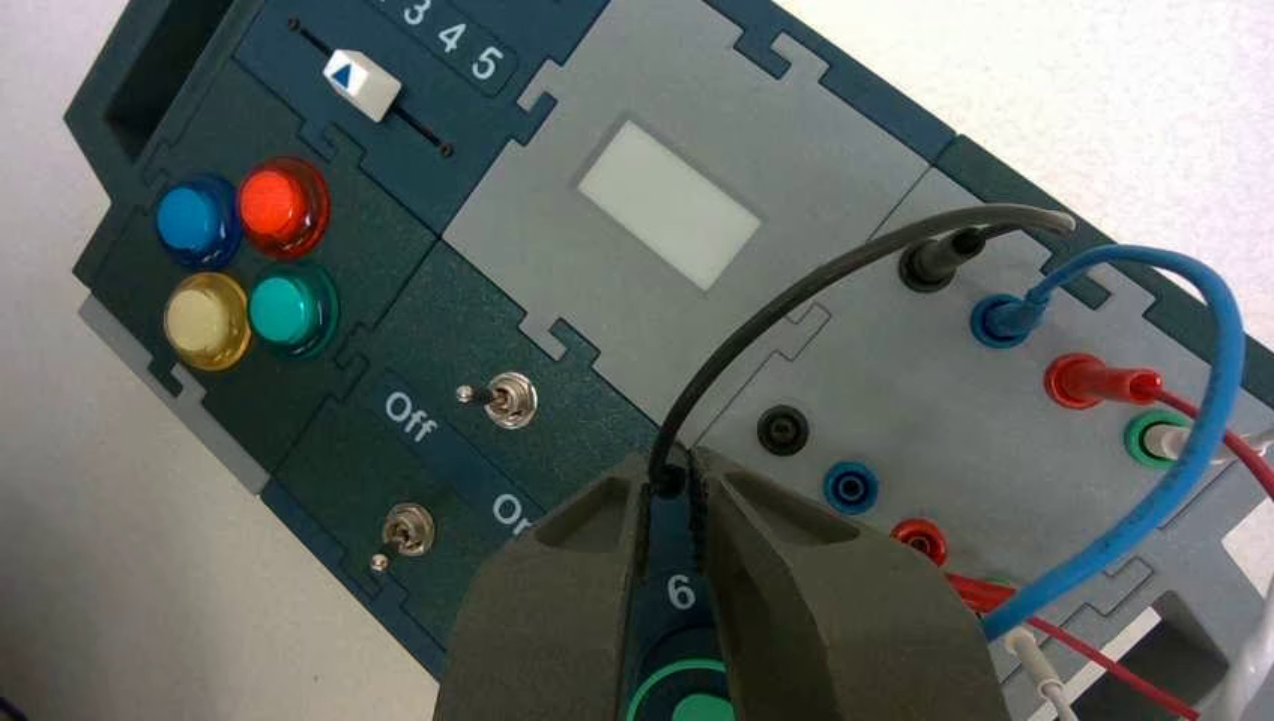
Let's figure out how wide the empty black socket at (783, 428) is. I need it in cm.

1.3 cm

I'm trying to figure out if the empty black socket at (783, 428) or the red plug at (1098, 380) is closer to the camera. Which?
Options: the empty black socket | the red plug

the red plug

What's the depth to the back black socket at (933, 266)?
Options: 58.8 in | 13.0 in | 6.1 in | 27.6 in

6.1 in

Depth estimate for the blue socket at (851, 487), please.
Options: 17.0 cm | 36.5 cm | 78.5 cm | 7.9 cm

17.0 cm

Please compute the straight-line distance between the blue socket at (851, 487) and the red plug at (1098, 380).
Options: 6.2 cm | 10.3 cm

6.2 cm

